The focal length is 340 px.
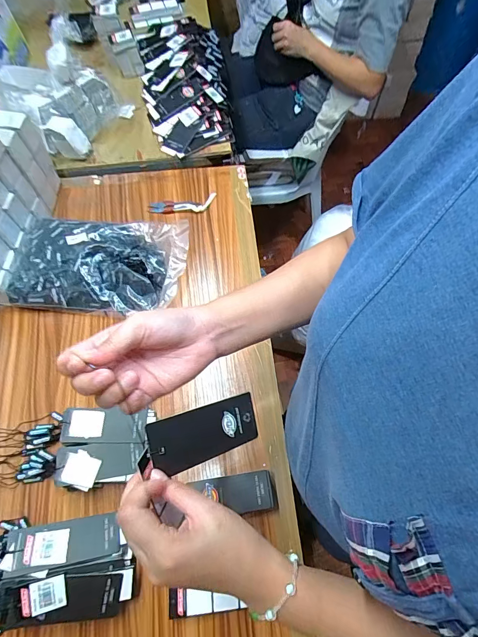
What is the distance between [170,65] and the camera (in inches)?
33.87

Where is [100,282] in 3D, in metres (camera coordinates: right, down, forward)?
(-0.224, -0.049, 0.609)

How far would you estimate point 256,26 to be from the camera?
1.54 meters

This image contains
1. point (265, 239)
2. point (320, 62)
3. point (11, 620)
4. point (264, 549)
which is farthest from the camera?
point (265, 239)

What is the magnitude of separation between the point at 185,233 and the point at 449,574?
60.6 centimetres

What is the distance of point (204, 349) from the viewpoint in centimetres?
30.6

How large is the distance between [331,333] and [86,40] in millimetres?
1079

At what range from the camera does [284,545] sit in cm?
41.4

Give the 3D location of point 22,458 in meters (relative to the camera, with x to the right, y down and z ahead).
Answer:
(-0.309, 0.209, 0.503)

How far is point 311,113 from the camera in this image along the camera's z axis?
1161 millimetres

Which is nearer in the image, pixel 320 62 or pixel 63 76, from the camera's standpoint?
pixel 63 76

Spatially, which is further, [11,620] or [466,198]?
[11,620]

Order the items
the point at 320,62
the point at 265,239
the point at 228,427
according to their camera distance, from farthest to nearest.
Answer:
the point at 265,239, the point at 320,62, the point at 228,427

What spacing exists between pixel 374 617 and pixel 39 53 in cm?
137.5

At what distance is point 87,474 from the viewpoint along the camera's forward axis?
45.9 cm

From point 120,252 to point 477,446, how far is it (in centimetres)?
58.8

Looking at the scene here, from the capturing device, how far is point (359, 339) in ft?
0.73

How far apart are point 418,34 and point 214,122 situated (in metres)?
1.79

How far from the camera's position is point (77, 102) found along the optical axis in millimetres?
759

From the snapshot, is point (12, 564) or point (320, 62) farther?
point (320, 62)

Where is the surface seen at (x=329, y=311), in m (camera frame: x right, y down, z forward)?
(0.069, -0.002, 0.252)

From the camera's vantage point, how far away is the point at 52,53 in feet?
2.36

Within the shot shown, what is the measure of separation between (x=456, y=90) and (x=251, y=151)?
3.587 feet
